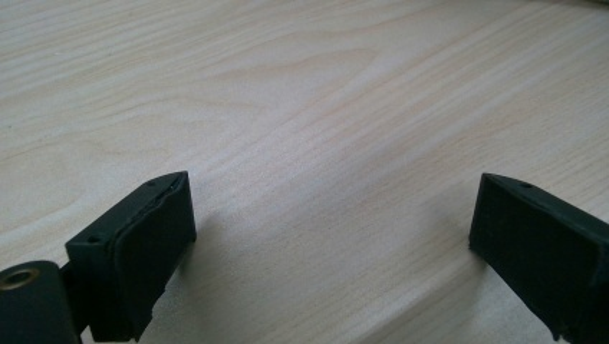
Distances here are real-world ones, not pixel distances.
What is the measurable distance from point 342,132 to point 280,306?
64 mm

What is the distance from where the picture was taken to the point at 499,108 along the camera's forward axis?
0.402ft

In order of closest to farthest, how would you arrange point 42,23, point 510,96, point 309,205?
1. point 309,205
2. point 510,96
3. point 42,23

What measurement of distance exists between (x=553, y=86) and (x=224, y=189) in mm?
138

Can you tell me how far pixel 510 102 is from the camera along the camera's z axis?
0.405 feet

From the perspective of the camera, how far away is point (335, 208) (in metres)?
0.10

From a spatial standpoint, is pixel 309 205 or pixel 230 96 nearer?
pixel 309 205

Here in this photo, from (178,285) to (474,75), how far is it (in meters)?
0.14

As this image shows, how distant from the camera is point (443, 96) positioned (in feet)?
0.41

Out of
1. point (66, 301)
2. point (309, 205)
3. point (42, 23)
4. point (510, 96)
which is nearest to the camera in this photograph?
point (66, 301)

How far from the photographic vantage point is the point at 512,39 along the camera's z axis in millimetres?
139

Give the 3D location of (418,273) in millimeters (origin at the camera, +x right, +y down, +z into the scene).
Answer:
(35, 31, 94)

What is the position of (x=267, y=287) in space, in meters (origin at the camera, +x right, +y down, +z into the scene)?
(-0.011, 0.034, 0.093)

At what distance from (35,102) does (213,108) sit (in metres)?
0.07

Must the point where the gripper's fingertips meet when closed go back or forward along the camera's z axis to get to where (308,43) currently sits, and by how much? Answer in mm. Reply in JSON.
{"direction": "forward", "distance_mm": 26}

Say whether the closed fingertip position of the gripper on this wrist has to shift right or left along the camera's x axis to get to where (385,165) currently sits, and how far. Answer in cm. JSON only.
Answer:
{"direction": "right", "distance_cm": 1.9}

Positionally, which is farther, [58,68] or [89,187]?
[58,68]

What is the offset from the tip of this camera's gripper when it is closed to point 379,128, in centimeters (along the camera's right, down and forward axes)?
(1.9, -2.4, 0.5)

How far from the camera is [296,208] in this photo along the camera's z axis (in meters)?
0.10

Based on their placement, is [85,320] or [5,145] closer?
[85,320]

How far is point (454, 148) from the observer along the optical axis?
0.11 metres

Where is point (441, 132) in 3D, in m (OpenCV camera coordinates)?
(0.052, -0.015, 0.117)

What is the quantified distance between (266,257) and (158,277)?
1.30 inches

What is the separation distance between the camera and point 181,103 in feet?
0.41

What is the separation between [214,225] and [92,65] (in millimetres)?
96

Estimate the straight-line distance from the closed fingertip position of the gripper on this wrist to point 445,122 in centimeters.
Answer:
5.2

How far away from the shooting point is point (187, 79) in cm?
13.0
